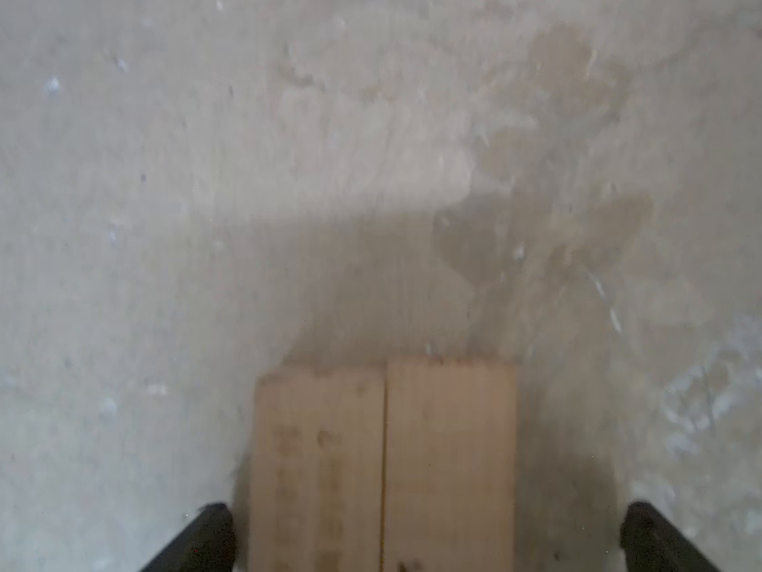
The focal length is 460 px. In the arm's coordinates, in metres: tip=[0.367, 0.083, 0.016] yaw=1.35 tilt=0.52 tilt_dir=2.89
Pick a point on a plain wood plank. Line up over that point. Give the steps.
Plain wood plank: at (449, 450)
Where the gripper would land: (422, 532)
Offset right in the picture ≈ 0.004 m
Offset up in the picture ≈ 0.018 m
Picture right, in the arm's axes = (cos(yaw), sin(yaw)) = (cos(1.35), sin(1.35)) = (0.219, 0.976)
Picture up, in the arm's axes = (-sin(yaw), cos(yaw)) = (-0.976, 0.219)
Move = offset right * picture right + offset up * picture up = 0.004 * (0.219, 0.976) + 0.018 * (-0.976, 0.219) = (-0.017, 0.008) m
New position = tip + move = (0.367, 0.083) + (-0.017, 0.008) = (0.350, 0.091) m
Distance to move = sqrt((-0.017)^2 + 0.008^2) = 0.019 m
Lined up already (within 0.02 m)? 0.019 < 0.02, so yes
